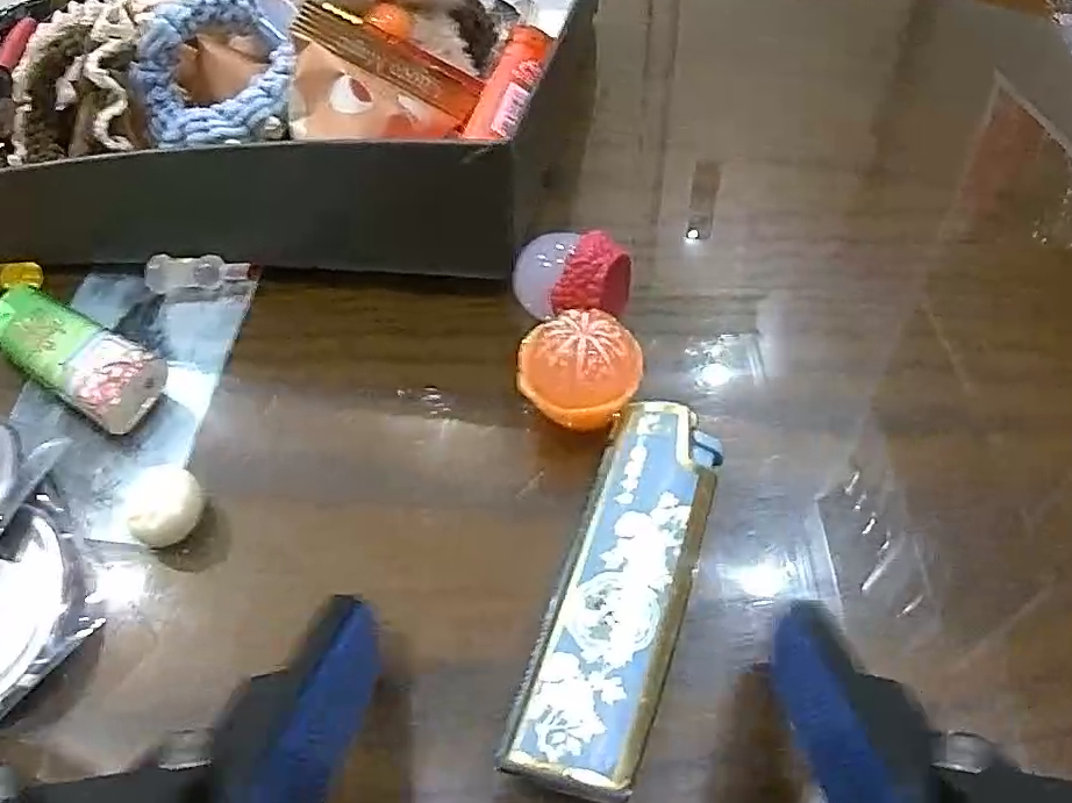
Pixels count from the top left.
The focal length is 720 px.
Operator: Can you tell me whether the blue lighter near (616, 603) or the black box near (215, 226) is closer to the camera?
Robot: blue lighter
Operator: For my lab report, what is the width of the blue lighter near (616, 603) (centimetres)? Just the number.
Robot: 2.2
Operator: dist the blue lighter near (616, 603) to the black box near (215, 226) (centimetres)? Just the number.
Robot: 14.6
